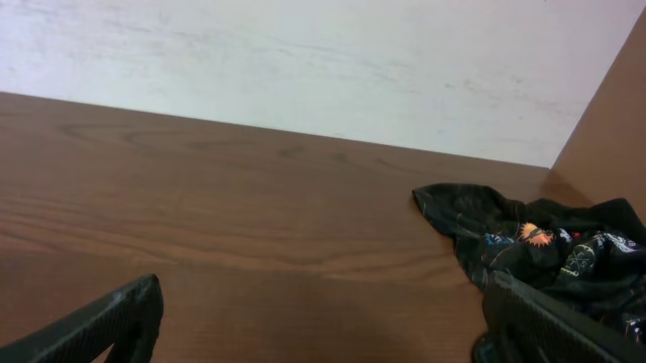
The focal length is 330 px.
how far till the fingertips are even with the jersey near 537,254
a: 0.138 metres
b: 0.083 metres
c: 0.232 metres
c
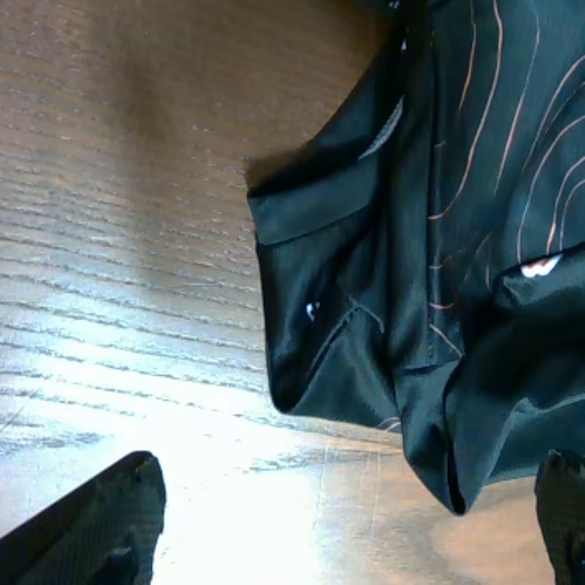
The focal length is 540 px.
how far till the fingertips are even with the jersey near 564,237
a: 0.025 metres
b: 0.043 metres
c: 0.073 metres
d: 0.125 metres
d
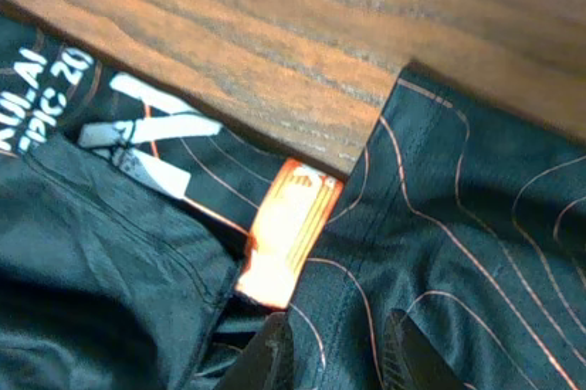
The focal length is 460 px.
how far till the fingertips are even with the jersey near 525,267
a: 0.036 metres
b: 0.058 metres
b
